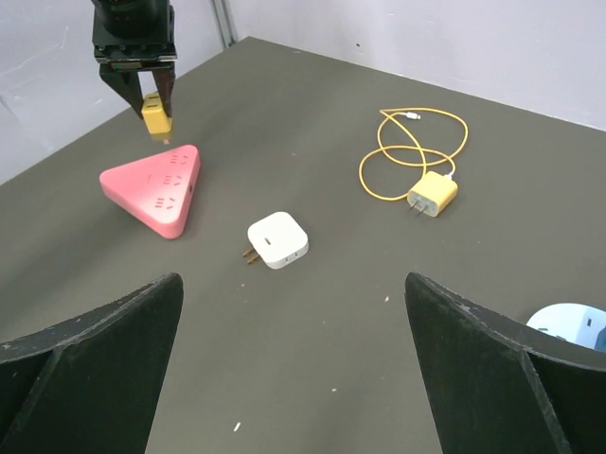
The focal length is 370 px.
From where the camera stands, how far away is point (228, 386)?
1.126ft

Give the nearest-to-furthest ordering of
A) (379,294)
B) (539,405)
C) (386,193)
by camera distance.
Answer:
1. (539,405)
2. (379,294)
3. (386,193)

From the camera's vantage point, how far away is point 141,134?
624mm

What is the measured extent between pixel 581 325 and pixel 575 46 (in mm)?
376

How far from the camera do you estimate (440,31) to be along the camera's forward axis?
568 mm

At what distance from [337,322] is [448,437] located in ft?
0.877

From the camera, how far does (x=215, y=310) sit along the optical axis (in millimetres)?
395

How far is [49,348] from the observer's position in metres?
0.075

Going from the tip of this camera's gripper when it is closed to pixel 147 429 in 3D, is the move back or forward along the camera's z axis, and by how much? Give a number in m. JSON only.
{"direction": "back", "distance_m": 0.034}

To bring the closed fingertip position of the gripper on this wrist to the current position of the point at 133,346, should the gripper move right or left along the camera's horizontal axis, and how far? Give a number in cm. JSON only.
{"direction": "left", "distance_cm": 4.4}

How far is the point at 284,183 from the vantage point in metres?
0.509

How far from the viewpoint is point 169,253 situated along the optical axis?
45.3 cm

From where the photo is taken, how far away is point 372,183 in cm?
49.3

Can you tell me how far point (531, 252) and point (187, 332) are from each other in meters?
0.378

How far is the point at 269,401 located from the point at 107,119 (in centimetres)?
65.5

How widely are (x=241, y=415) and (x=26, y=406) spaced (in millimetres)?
294

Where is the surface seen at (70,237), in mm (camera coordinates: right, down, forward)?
(-308, 10, 486)

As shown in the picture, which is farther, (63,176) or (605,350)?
(63,176)

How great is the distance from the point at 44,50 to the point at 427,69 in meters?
0.639

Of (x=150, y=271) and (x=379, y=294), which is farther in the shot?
(x=150, y=271)

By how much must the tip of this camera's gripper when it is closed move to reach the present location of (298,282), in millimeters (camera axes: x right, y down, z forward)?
(-1, 37, 258)

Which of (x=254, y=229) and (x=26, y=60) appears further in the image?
(x=26, y=60)

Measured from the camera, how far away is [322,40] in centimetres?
71.9

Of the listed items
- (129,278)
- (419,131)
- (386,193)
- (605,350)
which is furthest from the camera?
(419,131)

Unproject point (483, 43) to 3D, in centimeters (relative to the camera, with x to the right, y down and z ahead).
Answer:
(26.6, -27.5, 54.1)

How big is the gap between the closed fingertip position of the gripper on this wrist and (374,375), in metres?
0.228

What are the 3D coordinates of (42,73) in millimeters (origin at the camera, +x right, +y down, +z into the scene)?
(-438, -264, 616)
